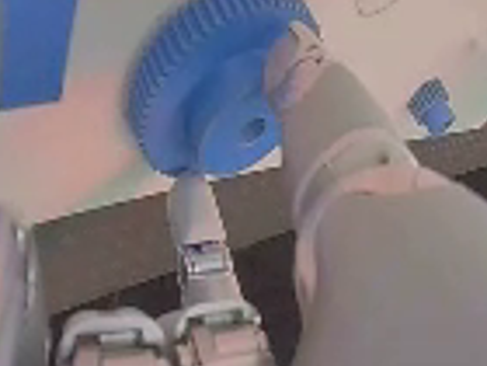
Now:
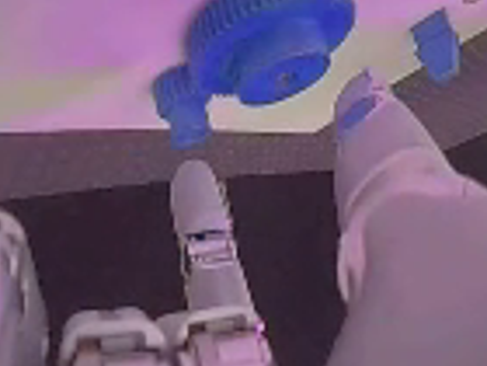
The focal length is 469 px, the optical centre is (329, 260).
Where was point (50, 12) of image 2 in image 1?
[380, 51]
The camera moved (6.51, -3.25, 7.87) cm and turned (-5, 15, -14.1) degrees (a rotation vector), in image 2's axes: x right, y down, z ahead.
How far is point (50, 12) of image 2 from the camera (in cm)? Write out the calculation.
Match in image 1: (380, 51)
Lens distortion: too large to triangulate
Depth ≈ 10.5 cm
